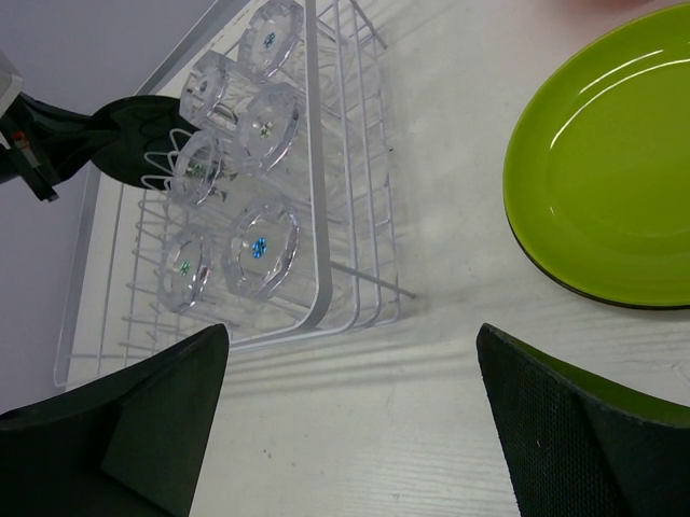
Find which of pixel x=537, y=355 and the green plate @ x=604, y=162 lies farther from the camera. the green plate @ x=604, y=162
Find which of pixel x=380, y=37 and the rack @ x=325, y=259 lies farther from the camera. pixel x=380, y=37
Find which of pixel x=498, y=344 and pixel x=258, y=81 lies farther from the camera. pixel x=258, y=81
